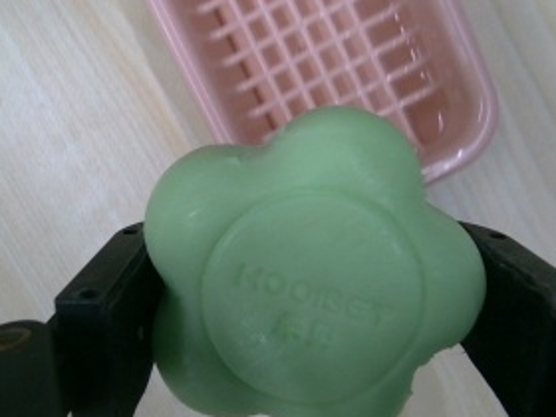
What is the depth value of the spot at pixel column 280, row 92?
Estimated at 15.3 centimetres.
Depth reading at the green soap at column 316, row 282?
Approximately 6.9 centimetres.
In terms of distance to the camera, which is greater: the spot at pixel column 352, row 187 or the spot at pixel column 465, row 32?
The spot at pixel column 465, row 32 sits farther back.
